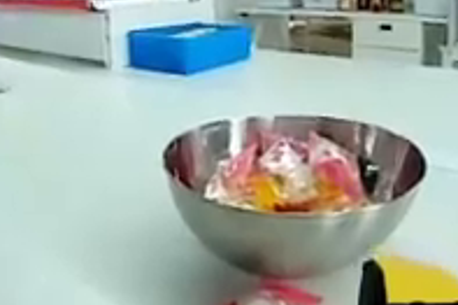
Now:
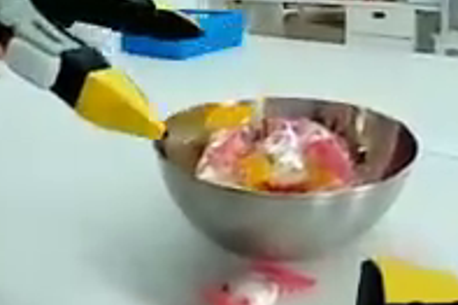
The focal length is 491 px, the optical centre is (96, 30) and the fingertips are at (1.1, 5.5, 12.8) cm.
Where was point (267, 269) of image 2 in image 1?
[275, 287]
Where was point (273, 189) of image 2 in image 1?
[282, 209]
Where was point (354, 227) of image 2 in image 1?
[362, 244]
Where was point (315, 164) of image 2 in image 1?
[324, 183]
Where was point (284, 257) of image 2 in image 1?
[292, 275]
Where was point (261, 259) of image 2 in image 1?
[269, 277]
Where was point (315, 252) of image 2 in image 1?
[322, 270]
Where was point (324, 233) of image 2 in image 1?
[332, 252]
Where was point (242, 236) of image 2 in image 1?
[251, 255]
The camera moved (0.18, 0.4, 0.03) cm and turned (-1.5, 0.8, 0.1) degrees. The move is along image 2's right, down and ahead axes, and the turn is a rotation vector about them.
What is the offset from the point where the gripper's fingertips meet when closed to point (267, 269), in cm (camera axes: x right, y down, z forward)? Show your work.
In image 1: (275, 287)
Lens distortion: too large to triangulate
Estimated depth ≈ 29.4 cm
Right of the camera ≈ 11.8 cm
Down from the camera ≈ 16.4 cm
From the fingertips = (right, down, depth) − fingertips = (11.8, 16.4, 29.4) − (1.1, 5.5, 12.8) = (10.7, 10.9, 16.6) cm
Between the fingers? no
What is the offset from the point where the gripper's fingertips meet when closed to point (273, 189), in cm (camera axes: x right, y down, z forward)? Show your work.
In image 1: (282, 209)
Lens distortion: too large to triangulate
Estimated depth ≈ 32.7 cm
Right of the camera ≈ 12.8 cm
Down from the camera ≈ 11.6 cm
From the fingertips = (right, down, depth) − fingertips = (12.8, 11.6, 32.7) − (1.1, 5.5, 12.8) = (11.7, 6.1, 19.9) cm
Between the fingers? no
